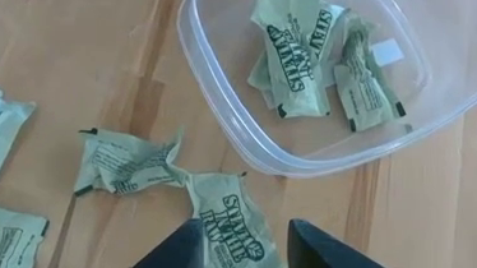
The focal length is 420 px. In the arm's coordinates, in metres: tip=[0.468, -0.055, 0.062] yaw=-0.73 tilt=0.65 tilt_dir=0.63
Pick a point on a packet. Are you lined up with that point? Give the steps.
Packet: pixel (237, 244)
Going straight down, the gripper lands at: (216, 259)
Gap right in the image ~ 0.008 m
Gap up in the image ~ 0.006 m
Image right, in the arm's axes = (cos(yaw), sin(yaw)) = (cos(-0.73), sin(-0.73)) = (0.745, -0.667)
Image up, in the arm's axes = (-sin(yaw), cos(yaw)) = (0.667, 0.745)
Move = gap right * image right + gap up * image up = 0.008 * (0.745, -0.667) + 0.006 * (0.667, 0.745) = (0.010, -0.001) m
Goal = tip + move = (0.468, -0.055) + (0.010, -0.001) = (0.478, -0.056) m
Length of the move = sqrt(0.010**2 + (-0.001)**2) = 0.010 m
Lined up (within 0.02 m)? 0.010 < 0.02, so yes
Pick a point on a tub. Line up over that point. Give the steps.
Tub: pixel (359, 52)
Going straight down, the gripper lands at: (216, 259)
Gap right in the image ~ 0.066 m
Gap up in the image ~ 0.095 m
Image right, in the arm's axes = (cos(yaw), sin(yaw)) = (cos(-0.73), sin(-0.73)) = (0.745, -0.667)
Image up, in the arm's axes = (-sin(yaw), cos(yaw)) = (0.667, 0.745)
Move = gap right * image right + gap up * image up = 0.066 * (0.745, -0.667) + 0.095 * (0.667, 0.745) = (0.113, 0.027) m
Goal = tip + move = (0.468, -0.055) + (0.113, 0.027) = (0.581, -0.028) m
Length of the move = sqrt(0.113**2 + 0.027**2) = 0.116 m
Lined up before moving (within 0.02 m)? 0.116 >= 0.02, so no
